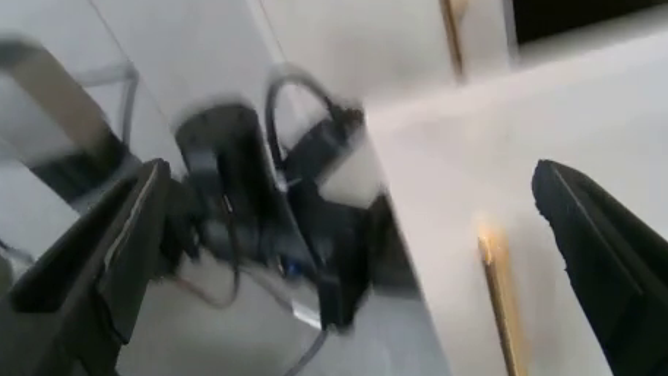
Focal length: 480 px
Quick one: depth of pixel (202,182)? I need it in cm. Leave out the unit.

31.8

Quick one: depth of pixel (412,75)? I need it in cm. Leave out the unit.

56.5

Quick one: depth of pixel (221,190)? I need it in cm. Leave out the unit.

32.0

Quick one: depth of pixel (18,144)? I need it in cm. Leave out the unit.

31.3

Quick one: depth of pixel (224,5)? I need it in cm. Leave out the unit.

69.6

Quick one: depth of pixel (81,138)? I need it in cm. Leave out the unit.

32.9

